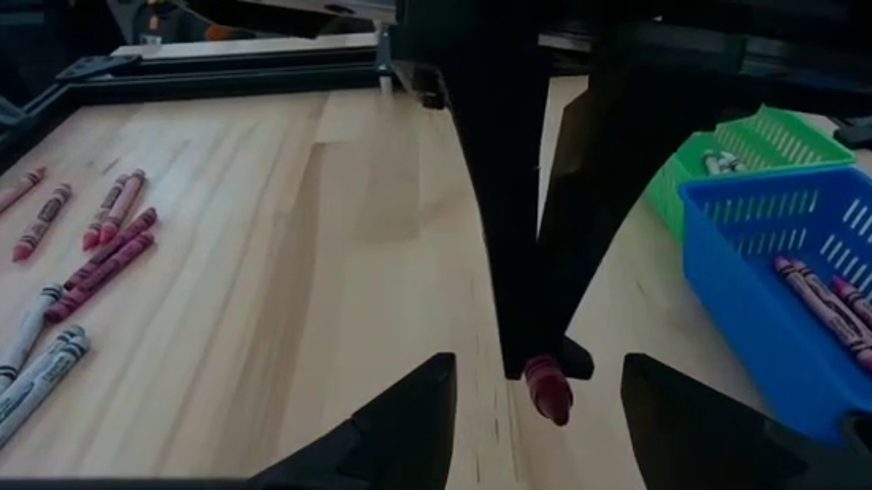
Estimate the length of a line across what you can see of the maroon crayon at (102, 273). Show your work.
Actual span ≈ 7.8 cm
Opposite edges: (48, 319), (151, 234)
Span in pixels = √((151 - 48)² + (319 - 234)²) = 134 px
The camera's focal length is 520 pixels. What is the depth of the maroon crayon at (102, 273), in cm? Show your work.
Distance = focal length · actual span / span in pixels = 520 · 7.8 / 134 = 30.3 cm
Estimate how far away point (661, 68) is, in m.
0.091
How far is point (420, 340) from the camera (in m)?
0.281
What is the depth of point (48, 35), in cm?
192.8
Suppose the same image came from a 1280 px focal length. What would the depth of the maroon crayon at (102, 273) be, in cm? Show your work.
Distance = focal length · actual span / span in pixels = 1280 · 7.8 / 134 = 74.5 cm
